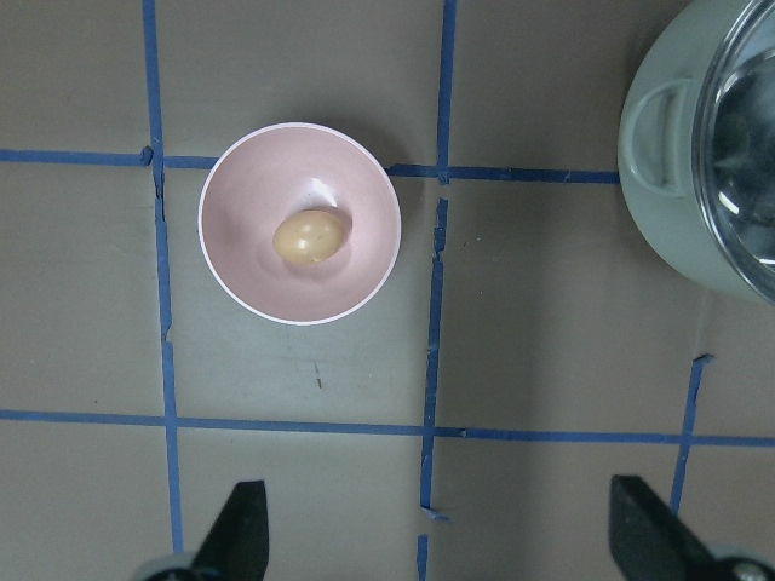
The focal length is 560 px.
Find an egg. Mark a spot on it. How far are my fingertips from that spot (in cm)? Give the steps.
Where the fingertips would meet: pixel (434, 493), depth ≈ 16.0 cm
Egg: pixel (310, 236), depth ≈ 41.9 cm
Ahead = object depth - fingertip depth = 41.9 - 16.0 = 25.9 cm
Right of the fingertips ≈ -7.3 cm
Down from the fingertips ≈ -9.8 cm
Straight-line distance = √(ahead² + right² + down²) = √(25.9² + (-7.3)² + (-9.8)²) = 28.6 cm
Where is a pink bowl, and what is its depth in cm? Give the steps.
Location: (288, 168)
Edge pixels: (199, 223), (400, 223)
Apparent size = 400 - 199 = 201 px
True size ≈ 14.4 cm
Depth = focal length · true size / apparent size = 560 · 14.4 / 201 = 40.1 cm
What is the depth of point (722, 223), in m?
0.340
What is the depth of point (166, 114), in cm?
43.0
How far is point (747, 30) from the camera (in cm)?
30.5
